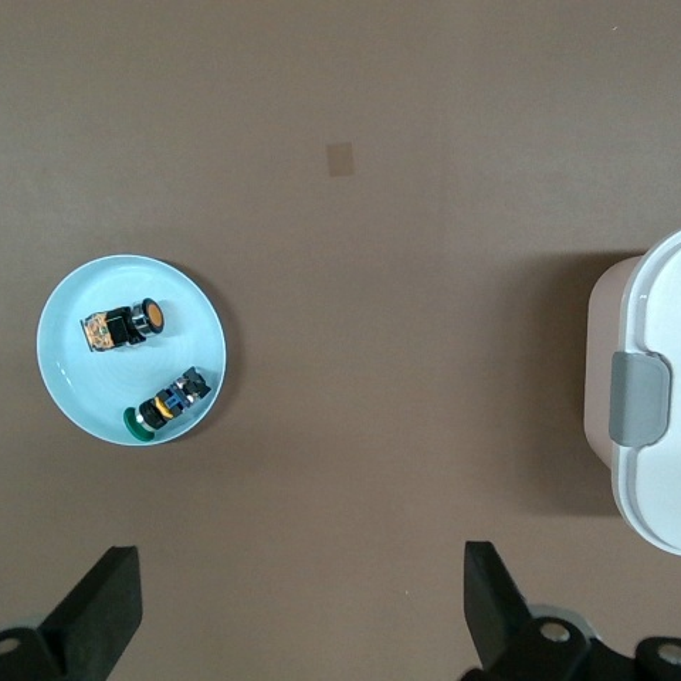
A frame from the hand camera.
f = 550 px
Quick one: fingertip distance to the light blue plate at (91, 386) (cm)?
44.5
